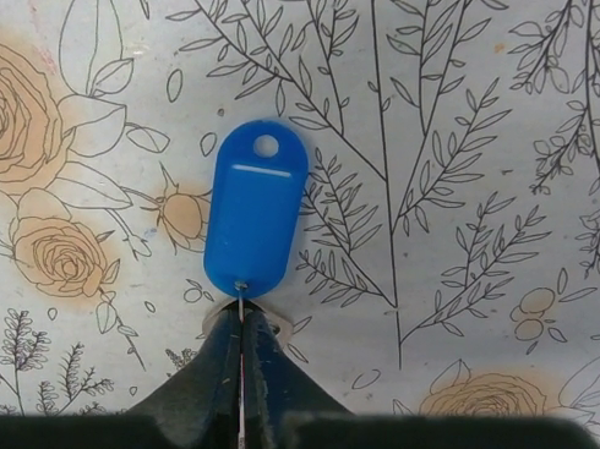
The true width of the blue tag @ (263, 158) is 2 cm.
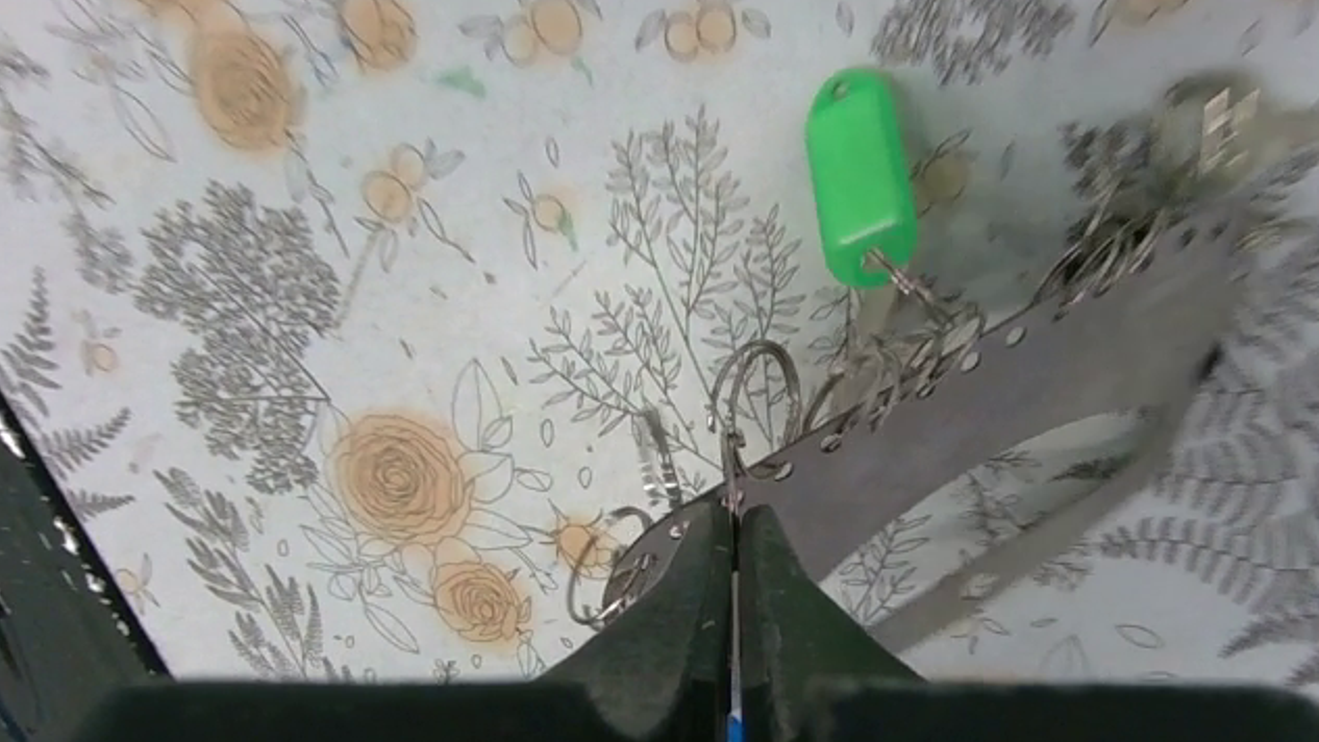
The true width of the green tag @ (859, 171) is 2 cm.
